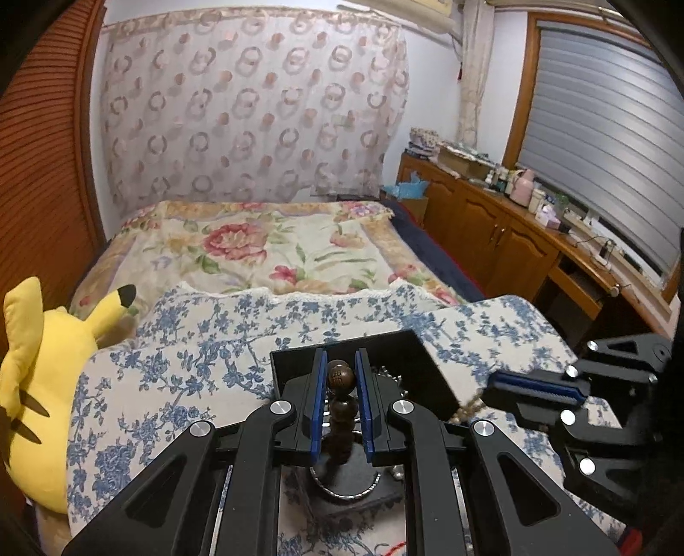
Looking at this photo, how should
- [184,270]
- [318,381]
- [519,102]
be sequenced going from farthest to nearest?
[519,102]
[184,270]
[318,381]

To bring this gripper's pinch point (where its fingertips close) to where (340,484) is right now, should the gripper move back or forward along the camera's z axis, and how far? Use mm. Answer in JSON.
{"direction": "forward", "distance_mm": 28}

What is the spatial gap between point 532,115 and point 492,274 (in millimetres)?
1279

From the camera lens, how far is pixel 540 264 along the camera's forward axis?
3.480 feet

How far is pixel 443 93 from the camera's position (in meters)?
1.674

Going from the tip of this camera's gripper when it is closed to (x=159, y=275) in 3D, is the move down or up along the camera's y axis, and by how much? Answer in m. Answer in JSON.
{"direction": "up", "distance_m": 0.084}

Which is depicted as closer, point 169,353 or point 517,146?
point 169,353

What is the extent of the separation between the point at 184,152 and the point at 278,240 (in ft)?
4.010

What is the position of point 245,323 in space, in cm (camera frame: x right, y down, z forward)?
(-22.5, 7.5, 58.3)

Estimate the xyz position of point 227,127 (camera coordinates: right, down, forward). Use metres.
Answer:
(-0.784, -1.122, 1.424)

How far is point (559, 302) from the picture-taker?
3.733 ft

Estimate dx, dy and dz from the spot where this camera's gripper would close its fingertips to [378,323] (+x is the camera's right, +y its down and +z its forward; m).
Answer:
(0.045, 0.005, 0.182)

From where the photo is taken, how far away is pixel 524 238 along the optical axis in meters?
1.138

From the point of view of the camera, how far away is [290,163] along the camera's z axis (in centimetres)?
177.2

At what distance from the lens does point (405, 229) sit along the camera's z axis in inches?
48.10

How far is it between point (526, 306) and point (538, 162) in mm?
1663

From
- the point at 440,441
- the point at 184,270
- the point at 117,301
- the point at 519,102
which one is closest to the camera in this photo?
the point at 440,441

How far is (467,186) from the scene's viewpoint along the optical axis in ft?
4.745

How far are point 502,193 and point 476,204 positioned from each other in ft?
0.966

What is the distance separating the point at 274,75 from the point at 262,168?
0.712 meters

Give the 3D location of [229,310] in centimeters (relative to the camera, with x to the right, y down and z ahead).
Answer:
(-26.5, 4.5, 58.1)

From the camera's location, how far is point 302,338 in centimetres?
27.3

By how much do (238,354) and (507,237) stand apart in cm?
147.7

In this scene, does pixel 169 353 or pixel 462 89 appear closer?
pixel 169 353

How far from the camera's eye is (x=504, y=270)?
1.290 metres

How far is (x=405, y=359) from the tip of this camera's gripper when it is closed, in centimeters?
12.6

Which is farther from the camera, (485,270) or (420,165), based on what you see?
(420,165)
